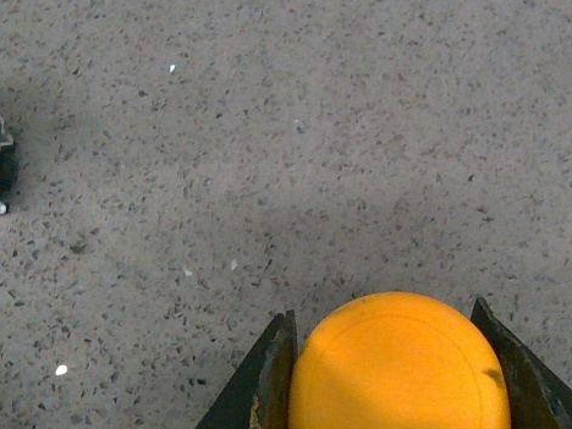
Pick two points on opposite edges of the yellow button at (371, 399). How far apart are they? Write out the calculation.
Actual size ≈ 3.5 cm
Edges: (290, 399), (507, 399)
Size in pixels = 507 − 290 = 217 px
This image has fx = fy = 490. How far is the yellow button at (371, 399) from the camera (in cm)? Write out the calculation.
Distance from the camera = focal length × actual size ÷ size in pixels = 490 × 3.5 ÷ 217 = 7.9 cm
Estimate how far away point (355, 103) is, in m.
0.20
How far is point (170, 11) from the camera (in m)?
0.21
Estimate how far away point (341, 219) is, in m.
0.18
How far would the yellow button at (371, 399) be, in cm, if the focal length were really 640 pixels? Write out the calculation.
Distance from the camera = focal length × actual size ÷ size in pixels = 640 × 3.5 ÷ 217 = 10.3 cm
